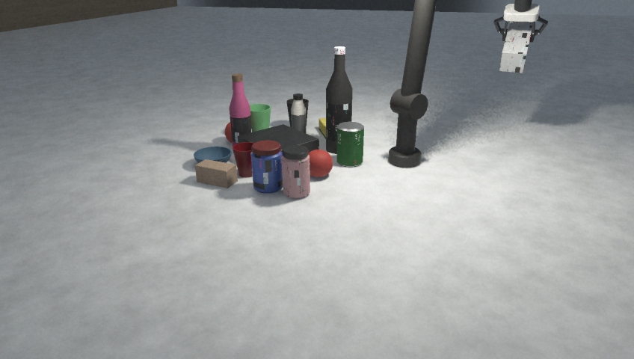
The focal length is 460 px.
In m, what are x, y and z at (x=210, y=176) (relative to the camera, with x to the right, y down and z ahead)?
(-0.270, -0.009, 1.166)

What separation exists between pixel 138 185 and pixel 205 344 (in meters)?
0.620

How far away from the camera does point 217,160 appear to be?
1.241 metres

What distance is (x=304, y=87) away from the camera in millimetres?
2084

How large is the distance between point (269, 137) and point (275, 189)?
226 mm

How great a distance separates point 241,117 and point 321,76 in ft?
3.482

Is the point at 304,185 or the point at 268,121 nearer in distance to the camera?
the point at 304,185

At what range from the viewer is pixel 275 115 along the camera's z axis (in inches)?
67.31

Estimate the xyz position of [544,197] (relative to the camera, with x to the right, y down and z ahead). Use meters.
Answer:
(0.545, 0.042, 1.102)

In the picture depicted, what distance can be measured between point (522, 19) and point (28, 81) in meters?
2.209

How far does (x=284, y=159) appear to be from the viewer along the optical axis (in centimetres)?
107.1

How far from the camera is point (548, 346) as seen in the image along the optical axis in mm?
675

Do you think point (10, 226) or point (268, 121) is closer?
point (10, 226)

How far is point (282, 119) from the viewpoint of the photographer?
5.472 feet

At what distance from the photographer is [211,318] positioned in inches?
28.95

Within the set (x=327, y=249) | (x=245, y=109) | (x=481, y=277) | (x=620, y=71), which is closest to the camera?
(x=481, y=277)

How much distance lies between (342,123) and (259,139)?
237 mm

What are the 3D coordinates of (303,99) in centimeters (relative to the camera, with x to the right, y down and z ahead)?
(-4.4, -26.6, 153.6)

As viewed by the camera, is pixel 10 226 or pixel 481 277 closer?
pixel 481 277

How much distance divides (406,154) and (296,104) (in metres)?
0.380

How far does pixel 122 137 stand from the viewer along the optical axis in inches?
59.41

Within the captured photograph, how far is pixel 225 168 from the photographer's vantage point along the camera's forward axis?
3.782ft

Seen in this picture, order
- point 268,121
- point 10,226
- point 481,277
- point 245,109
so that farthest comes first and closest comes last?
point 268,121 > point 245,109 > point 10,226 > point 481,277
